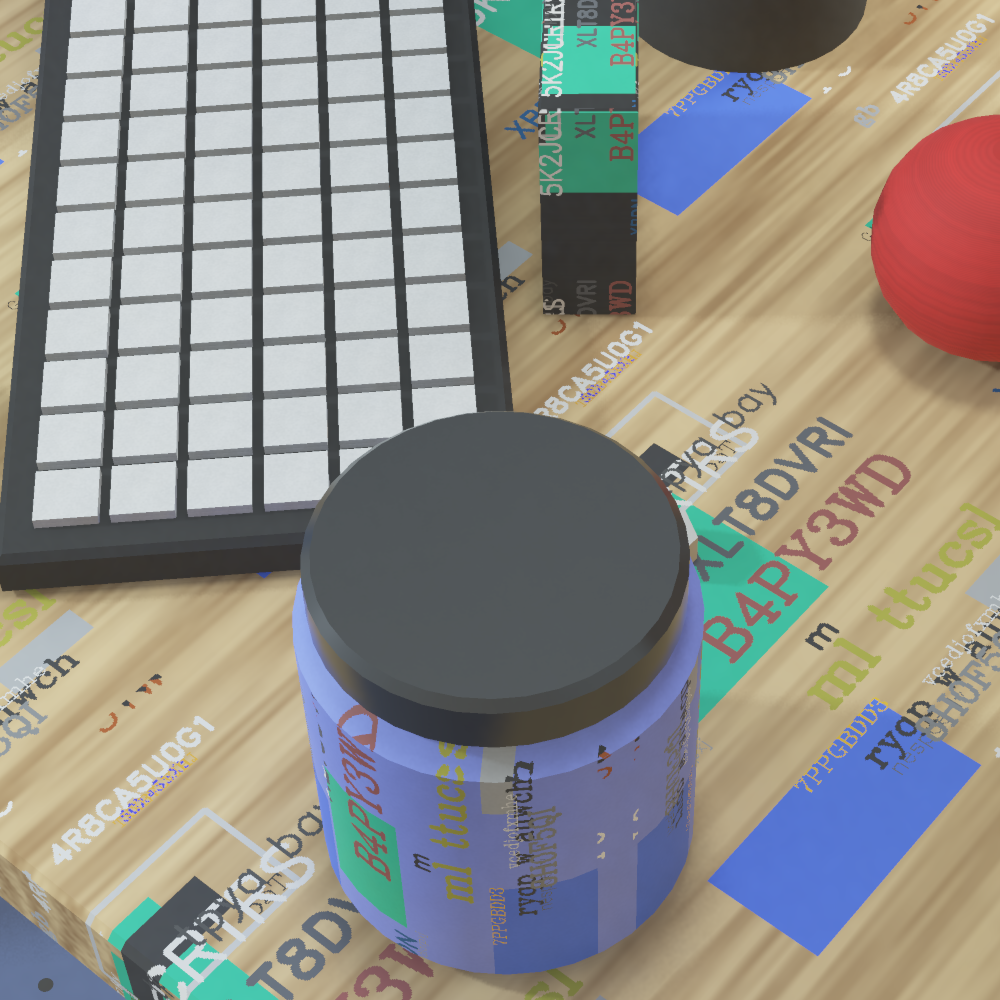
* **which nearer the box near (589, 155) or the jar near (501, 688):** The jar
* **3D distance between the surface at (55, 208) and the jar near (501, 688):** 0.276 m
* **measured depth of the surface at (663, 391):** 0.637 m
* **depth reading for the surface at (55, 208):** 0.670 m
